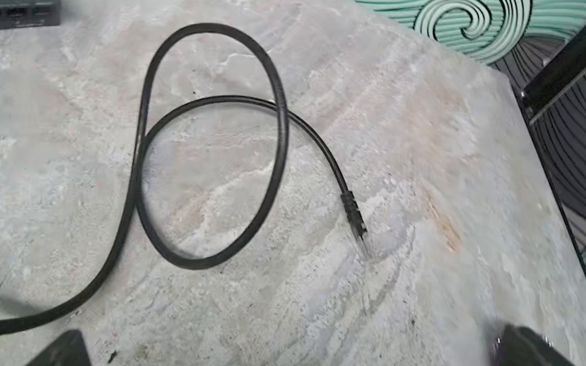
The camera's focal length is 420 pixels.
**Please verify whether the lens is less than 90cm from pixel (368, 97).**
yes

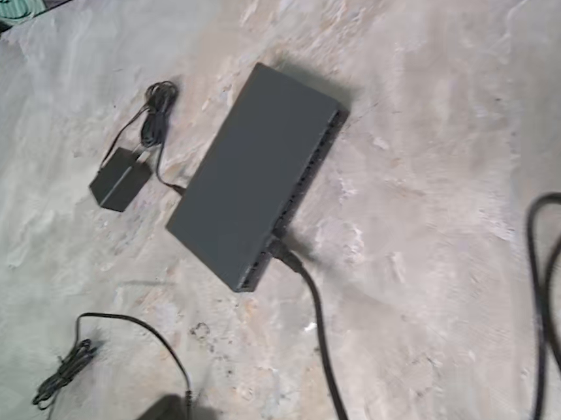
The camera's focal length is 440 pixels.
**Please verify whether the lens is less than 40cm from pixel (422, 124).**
yes

